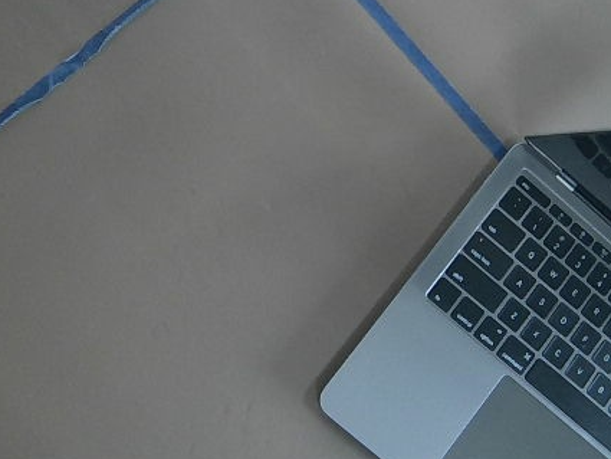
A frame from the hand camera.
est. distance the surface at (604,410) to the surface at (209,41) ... 344 mm.
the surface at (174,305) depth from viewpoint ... 398 mm.
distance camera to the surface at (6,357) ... 383 mm.
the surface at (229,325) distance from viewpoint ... 403 mm.
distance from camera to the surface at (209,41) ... 405 mm.
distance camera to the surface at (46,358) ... 386 mm.
